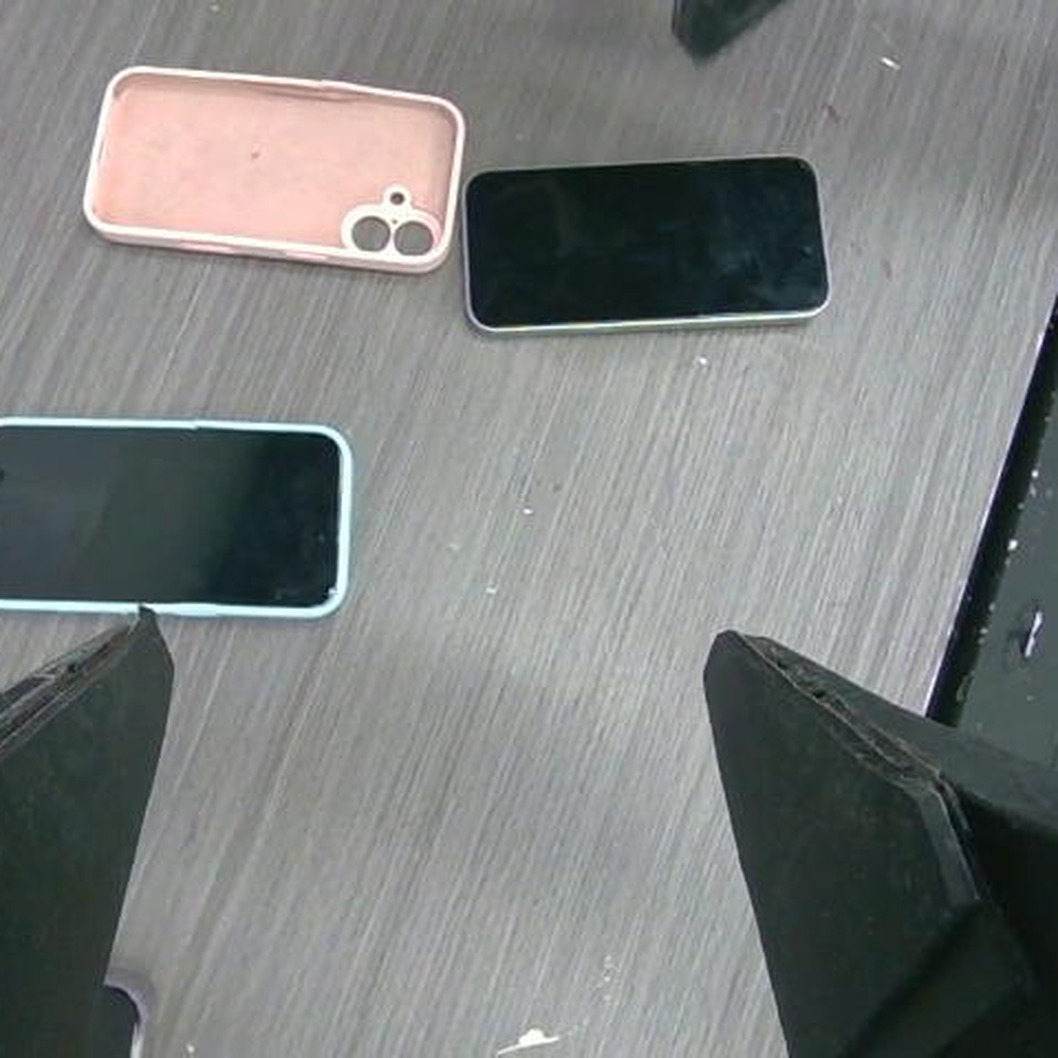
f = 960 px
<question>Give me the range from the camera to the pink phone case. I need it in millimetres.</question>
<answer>398</answer>
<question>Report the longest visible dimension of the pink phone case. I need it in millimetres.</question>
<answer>155</answer>
